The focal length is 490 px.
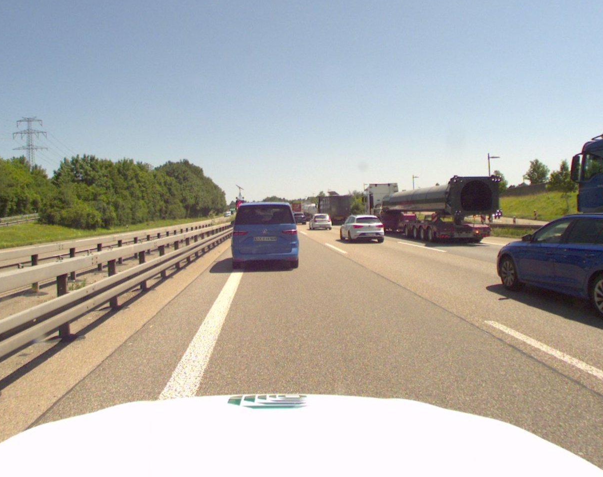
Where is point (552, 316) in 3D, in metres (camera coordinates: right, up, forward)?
(3.50, -1.07, 7.26)

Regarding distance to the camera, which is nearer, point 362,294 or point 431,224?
point 362,294

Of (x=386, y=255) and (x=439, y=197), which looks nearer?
(x=386, y=255)

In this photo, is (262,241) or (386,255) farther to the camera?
(386,255)

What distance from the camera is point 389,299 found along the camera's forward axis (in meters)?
8.54

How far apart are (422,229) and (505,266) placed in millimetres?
16812

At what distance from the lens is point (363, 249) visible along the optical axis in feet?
66.1

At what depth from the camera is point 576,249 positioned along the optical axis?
300 inches

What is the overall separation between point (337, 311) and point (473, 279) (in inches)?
190

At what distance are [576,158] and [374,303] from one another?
7836 mm

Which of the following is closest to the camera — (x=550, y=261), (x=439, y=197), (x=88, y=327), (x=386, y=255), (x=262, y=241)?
(x=88, y=327)

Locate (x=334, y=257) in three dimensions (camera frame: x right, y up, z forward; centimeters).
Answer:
(103, -62, 1668)

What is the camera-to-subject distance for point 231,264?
14876mm

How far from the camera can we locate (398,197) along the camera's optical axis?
3305 centimetres

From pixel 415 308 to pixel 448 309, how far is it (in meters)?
0.49

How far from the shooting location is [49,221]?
6689 cm

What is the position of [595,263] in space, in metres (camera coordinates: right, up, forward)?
(4.07, -0.33, 7.22)

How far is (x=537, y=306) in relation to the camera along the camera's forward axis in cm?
795

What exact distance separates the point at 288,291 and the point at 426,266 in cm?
552

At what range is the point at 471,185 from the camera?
79.0ft

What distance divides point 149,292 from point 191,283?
1288mm

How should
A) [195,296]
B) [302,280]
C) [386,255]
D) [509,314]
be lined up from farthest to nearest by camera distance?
[386,255]
[302,280]
[195,296]
[509,314]

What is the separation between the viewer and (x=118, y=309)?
7.84 metres
